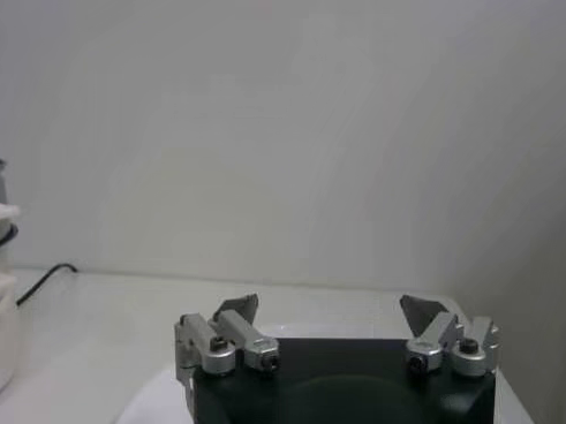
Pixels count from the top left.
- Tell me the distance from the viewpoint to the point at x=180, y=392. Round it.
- It's roughly 36 centimeters from the lens.
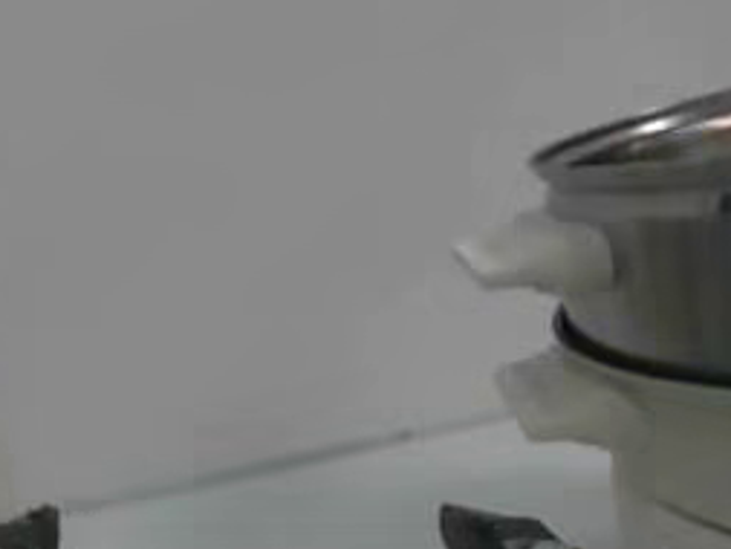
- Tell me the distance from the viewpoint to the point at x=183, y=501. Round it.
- It's roughly 71 centimeters from the lens.
